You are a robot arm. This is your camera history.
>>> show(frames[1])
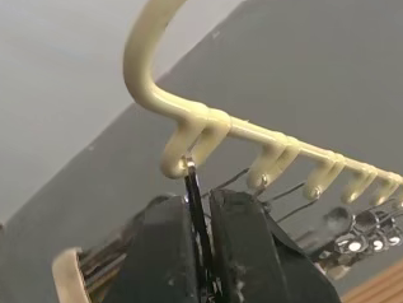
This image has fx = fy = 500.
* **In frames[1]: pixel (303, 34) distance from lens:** 0.905 metres
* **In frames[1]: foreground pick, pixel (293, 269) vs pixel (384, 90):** Pixel (293, 269)
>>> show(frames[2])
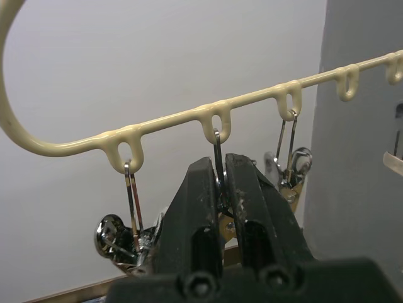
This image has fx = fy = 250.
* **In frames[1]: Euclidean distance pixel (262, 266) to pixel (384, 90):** 0.807 metres
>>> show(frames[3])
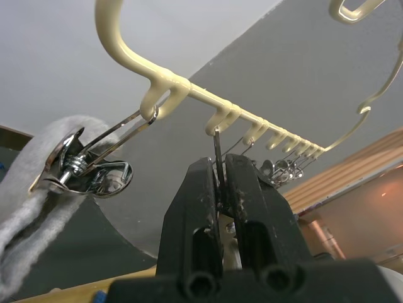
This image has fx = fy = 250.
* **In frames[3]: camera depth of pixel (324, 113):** 0.690 metres
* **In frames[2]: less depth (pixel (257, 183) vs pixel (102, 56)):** Pixel (257, 183)
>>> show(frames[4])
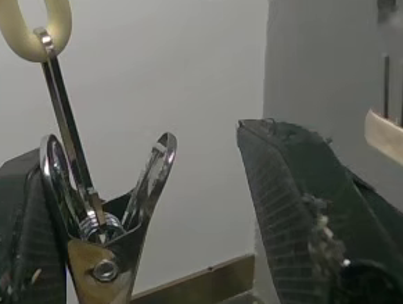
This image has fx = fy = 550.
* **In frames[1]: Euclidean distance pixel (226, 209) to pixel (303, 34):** 0.863 metres
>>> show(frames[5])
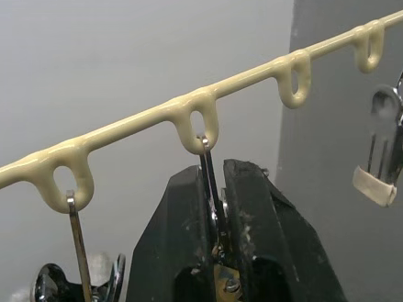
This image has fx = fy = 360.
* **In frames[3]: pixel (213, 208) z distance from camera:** 0.070 metres
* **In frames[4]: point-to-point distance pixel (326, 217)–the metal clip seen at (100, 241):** 0.042 metres
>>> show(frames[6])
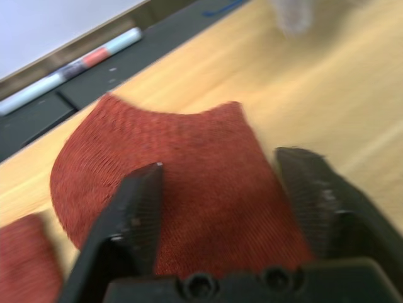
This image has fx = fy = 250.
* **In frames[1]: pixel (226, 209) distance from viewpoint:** 0.087 metres
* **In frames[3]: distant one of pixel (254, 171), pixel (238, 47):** Pixel (238, 47)
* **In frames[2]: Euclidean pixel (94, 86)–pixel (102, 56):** 0.088 metres
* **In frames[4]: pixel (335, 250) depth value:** 0.070 metres
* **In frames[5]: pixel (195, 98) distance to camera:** 0.112 metres
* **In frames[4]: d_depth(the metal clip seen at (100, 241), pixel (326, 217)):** 0.023 metres
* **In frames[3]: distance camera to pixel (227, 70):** 0.879 metres
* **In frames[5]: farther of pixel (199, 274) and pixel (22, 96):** Pixel (22, 96)
